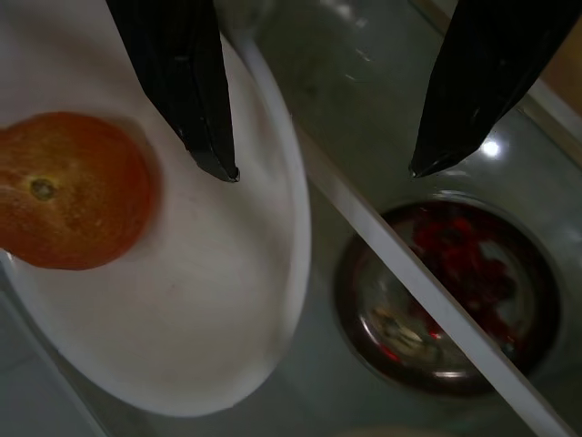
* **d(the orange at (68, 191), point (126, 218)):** 2.4cm
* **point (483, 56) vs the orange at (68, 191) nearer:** point (483, 56)
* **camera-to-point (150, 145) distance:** 15.7cm
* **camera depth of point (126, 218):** 15.0cm
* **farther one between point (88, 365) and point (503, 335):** point (503, 335)
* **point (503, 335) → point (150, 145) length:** 31.5cm
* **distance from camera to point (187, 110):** 7.4cm
